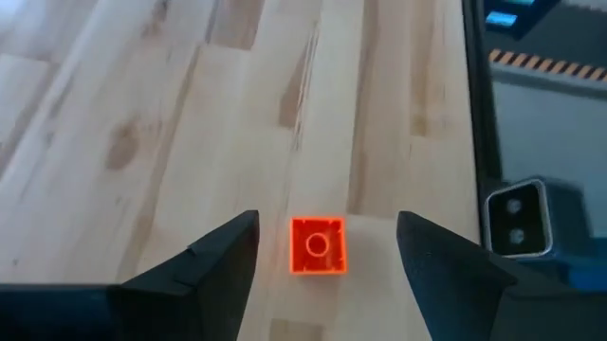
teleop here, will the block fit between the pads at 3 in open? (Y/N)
Y

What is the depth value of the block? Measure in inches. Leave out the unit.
7.0

